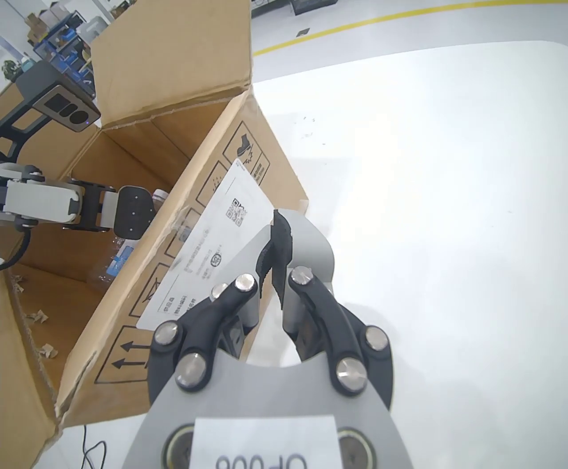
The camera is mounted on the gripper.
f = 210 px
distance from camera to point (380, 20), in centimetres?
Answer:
156.5cm
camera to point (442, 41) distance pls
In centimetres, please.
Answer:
120.4cm
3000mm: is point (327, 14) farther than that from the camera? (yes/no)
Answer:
no
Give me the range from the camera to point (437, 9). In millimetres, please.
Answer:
1370mm
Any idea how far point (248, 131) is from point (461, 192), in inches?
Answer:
8.9in
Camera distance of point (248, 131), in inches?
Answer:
6.3in
